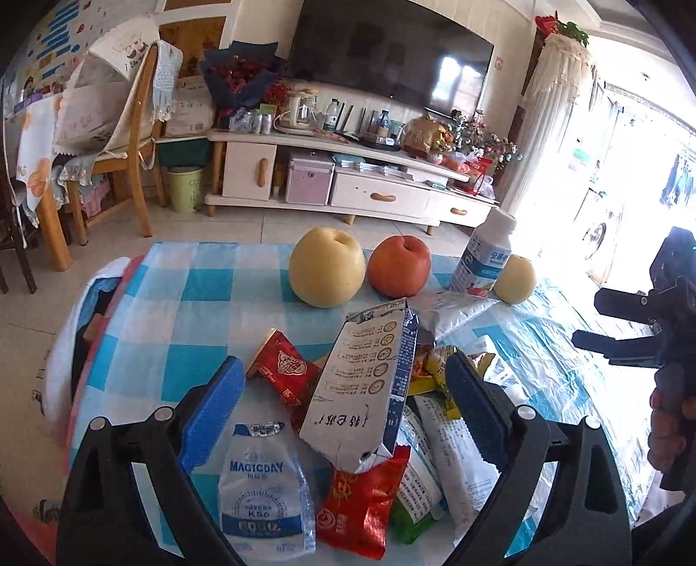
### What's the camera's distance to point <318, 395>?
roughly 15.9 centimeters

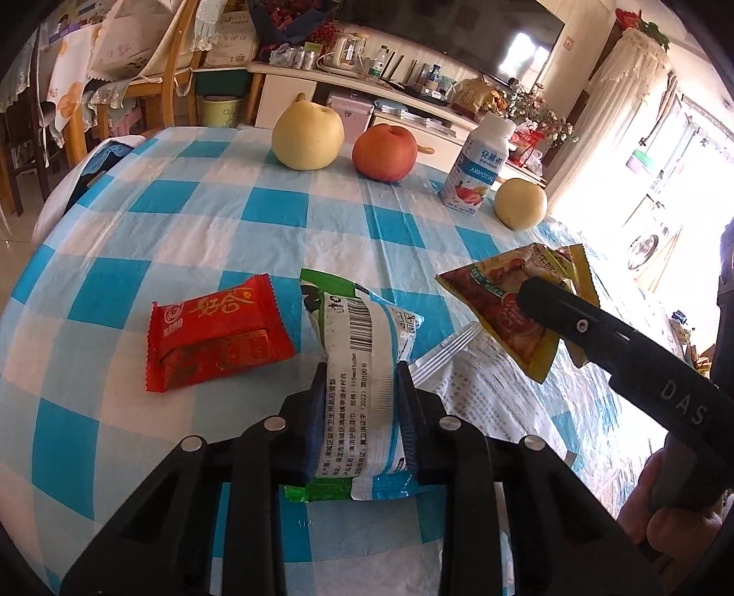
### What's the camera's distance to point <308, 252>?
roughly 20.5 centimeters

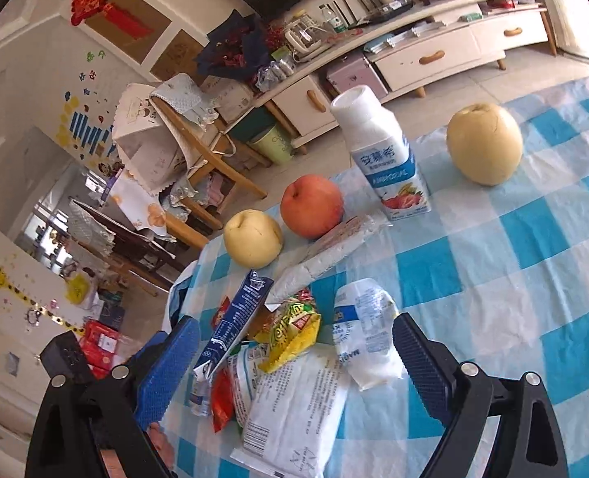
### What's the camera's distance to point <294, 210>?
roughly 28.7 centimeters

